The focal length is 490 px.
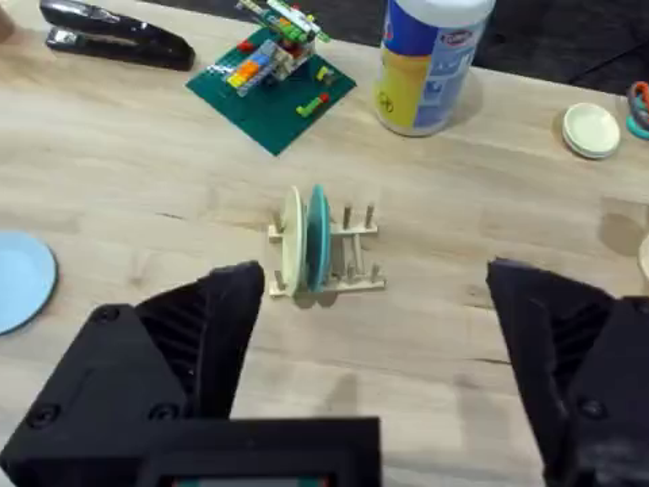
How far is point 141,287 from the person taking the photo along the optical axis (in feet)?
1.842

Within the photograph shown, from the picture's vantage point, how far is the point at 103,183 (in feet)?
1.998

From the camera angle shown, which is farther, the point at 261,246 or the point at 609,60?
the point at 609,60

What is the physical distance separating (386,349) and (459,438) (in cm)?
11.7

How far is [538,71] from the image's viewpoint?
1.844 m

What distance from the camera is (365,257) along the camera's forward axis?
0.579 metres

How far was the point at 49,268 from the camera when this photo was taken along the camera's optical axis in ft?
1.843

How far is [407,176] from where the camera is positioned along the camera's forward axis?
2.042ft

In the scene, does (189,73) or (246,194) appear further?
(189,73)

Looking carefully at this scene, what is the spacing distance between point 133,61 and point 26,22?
0.160 meters

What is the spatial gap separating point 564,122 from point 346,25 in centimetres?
144.4

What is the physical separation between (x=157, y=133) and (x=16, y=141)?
16.1 centimetres

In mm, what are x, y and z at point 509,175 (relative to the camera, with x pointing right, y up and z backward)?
(242, 90, -627)

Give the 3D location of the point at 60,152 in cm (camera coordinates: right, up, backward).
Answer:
(-31.5, 11.0, -62.4)

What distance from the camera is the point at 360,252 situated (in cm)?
57.6

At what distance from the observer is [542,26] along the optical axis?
193.7 cm

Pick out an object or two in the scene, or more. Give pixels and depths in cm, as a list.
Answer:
- rack [326,264]: 47.2 cm

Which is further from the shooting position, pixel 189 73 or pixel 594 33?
pixel 594 33
